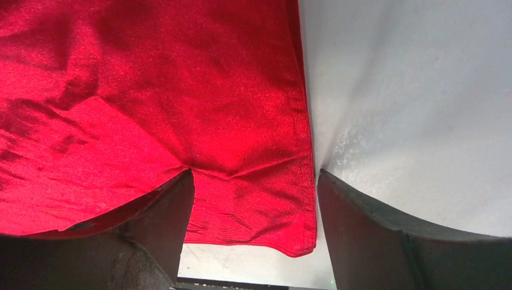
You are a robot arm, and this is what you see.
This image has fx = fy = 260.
Which side of the fingers is the red cloth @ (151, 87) on, and how far over?
Answer:
Left by 4 cm.
